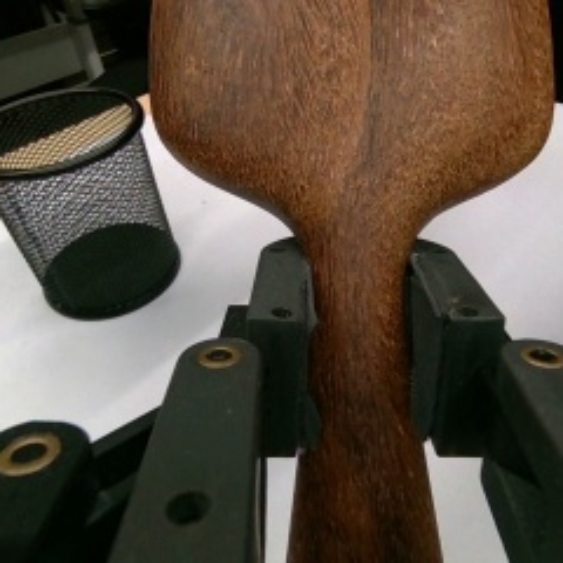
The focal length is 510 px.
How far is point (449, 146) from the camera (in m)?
0.085
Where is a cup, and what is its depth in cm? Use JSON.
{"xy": [59, 146], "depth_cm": 29.1}
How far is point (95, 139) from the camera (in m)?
0.290
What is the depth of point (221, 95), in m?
0.087
